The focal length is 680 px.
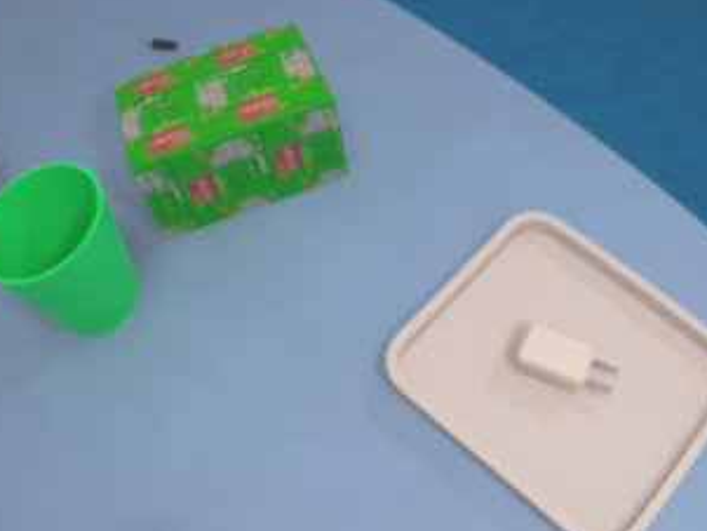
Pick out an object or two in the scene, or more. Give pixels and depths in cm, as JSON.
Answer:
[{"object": "tray", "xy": [550, 431], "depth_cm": 36.3}, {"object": "plug", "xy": [557, 360], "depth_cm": 36.3}, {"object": "box", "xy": [231, 130], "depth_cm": 40.3}, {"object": "cup", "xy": [45, 236], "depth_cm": 41.8}]

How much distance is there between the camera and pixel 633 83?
5.630ft

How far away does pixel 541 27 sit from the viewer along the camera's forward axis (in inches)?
73.23

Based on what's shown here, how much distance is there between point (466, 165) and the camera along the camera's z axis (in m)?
0.47

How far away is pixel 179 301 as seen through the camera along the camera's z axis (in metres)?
0.43

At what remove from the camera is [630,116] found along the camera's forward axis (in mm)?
1653

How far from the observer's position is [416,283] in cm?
42.5

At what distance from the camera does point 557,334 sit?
0.37 meters

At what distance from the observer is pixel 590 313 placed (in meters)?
0.40
